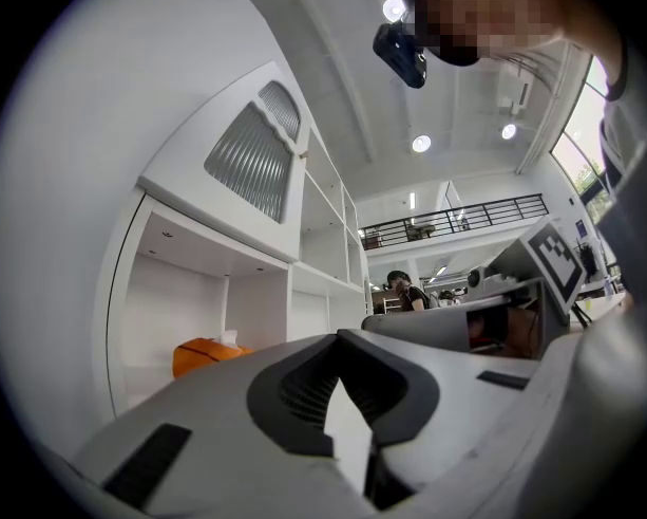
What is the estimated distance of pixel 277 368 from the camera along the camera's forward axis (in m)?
0.07

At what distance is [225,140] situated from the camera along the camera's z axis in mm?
209

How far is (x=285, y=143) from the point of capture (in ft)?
1.25

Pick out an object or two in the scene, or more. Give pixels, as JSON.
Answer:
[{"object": "orange pack", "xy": [205, 355]}]

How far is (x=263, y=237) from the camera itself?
11.00 inches

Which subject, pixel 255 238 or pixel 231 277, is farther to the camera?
pixel 231 277

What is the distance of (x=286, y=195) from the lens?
1.202ft

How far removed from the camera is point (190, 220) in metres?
0.17

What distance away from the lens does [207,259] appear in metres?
0.26

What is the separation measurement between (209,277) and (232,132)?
13.32 inches

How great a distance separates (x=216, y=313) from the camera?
1.196ft

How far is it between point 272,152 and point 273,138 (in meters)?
0.05

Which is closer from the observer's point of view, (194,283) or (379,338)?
(379,338)

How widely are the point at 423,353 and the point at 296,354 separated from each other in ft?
0.22

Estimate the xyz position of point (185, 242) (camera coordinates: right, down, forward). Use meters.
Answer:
(-0.205, -0.025, 0.193)

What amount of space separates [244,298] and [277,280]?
0.10 metres

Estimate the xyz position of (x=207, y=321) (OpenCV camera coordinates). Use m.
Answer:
(-0.294, 0.158, 0.338)

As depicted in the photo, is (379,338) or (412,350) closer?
(412,350)
